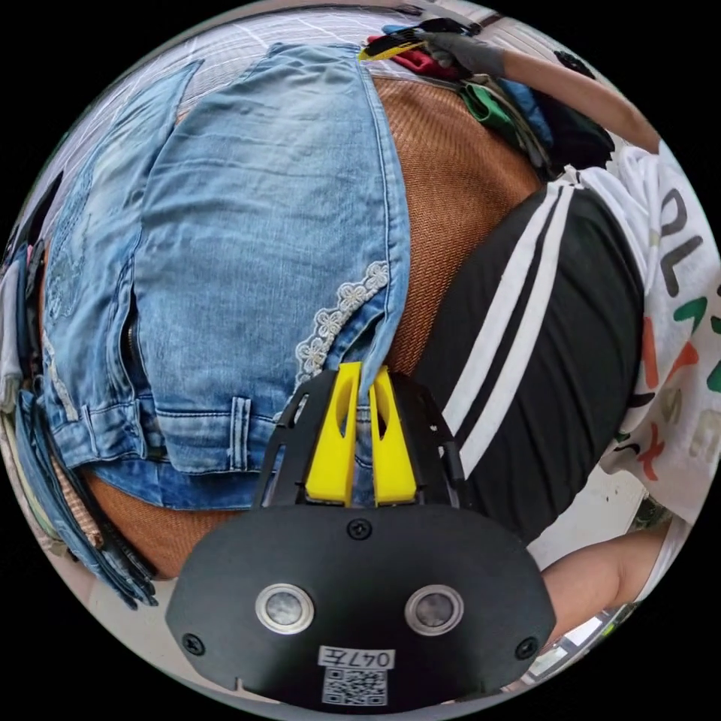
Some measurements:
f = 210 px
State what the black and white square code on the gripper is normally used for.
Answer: Being scanned to read information
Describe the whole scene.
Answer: A pair of light blue jeans with white floral lace trim lies spread on a brown woven surface, with a black and yellow gripper holding its edge. A person in black trousers with white stripes and a printed white shirt sits beside it, reaching a gloved hand toward a second black and yellow tool at the far end. Piles of other clothes and fabric lie around the edges.
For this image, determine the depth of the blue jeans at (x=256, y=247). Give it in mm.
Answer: 234
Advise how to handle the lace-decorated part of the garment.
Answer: Grip the denim gently, avoid pulling the lace
